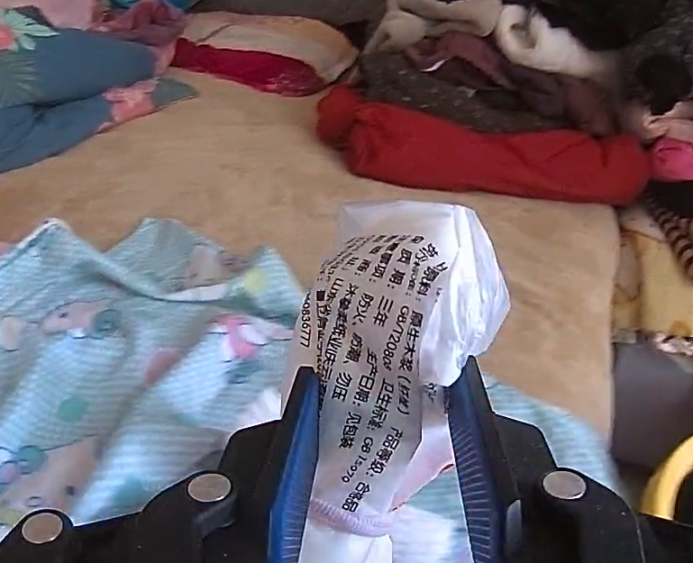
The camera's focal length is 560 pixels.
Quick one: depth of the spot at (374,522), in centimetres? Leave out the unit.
11.6

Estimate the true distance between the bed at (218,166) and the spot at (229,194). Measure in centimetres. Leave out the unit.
9.1

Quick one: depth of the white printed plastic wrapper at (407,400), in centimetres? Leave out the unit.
10.8

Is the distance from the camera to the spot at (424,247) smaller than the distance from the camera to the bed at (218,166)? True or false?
true

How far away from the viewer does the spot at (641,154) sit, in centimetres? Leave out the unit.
82.4

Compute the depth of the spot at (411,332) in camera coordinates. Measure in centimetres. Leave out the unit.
10.4

